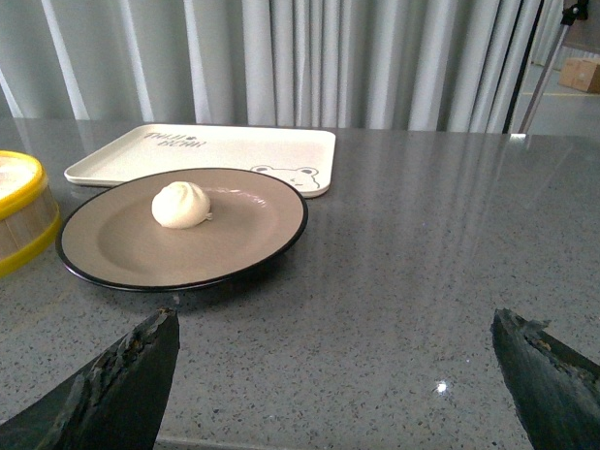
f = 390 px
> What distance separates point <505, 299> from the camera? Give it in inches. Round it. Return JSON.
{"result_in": 13}
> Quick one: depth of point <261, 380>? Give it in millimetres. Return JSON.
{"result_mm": 258}
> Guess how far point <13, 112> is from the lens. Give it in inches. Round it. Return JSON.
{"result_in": 34}
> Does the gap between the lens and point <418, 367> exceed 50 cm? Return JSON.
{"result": false}
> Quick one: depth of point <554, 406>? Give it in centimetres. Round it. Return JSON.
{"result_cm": 8}
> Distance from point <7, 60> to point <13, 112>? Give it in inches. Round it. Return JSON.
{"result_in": 4}
